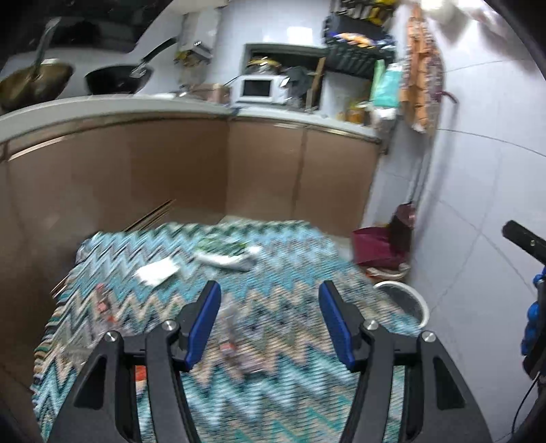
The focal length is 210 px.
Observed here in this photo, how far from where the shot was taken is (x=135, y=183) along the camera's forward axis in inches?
20.67

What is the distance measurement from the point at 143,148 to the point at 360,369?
2.254 ft

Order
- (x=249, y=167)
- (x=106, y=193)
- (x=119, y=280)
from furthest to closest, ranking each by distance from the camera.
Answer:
(x=249, y=167) → (x=106, y=193) → (x=119, y=280)

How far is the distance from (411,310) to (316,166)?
0.917 meters

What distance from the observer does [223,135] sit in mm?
1090

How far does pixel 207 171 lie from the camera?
3.311 feet

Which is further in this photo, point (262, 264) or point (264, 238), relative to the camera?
point (264, 238)

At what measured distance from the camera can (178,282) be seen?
0.336 metres

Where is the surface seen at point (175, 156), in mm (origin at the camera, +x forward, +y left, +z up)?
(699, 358, 276)

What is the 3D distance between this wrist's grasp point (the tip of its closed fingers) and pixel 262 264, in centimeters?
28.4

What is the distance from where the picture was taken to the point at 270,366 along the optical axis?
0.227m

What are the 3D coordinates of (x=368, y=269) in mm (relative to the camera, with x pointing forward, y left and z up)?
(748, -385, -157)

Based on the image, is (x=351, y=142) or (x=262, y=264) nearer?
(x=262, y=264)

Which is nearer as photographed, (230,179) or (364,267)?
(364,267)

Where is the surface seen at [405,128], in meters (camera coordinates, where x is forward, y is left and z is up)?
(0.798, -0.674, 0.503)

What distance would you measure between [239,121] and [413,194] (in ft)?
3.290

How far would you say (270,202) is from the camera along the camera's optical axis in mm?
1331

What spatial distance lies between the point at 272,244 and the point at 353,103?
4.909ft

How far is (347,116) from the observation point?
1381mm

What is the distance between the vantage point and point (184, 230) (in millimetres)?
477

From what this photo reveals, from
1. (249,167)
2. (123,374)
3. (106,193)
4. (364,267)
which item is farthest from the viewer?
(249,167)

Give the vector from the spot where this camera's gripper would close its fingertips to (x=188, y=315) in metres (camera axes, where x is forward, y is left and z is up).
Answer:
(-0.049, 0.036, -0.003)

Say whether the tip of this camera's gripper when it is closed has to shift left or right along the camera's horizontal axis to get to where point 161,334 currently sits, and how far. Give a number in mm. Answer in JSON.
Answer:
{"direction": "left", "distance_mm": 42}

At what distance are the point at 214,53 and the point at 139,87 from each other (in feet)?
4.001

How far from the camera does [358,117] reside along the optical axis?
50.29 inches

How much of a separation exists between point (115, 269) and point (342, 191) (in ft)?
3.927

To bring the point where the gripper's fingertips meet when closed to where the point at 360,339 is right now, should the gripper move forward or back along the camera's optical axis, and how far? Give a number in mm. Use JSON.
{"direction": "back", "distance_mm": 61}
